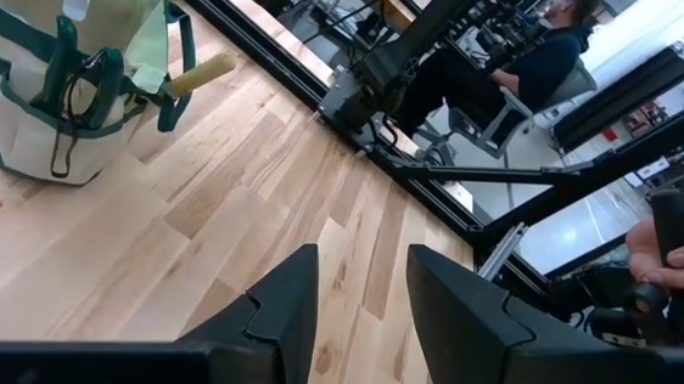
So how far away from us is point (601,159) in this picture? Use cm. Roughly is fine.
66

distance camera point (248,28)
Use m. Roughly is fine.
0.71

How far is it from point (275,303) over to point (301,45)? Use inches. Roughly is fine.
32

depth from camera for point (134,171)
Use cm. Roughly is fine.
42

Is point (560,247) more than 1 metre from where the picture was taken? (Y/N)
Y

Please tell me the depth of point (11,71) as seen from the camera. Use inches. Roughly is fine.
11

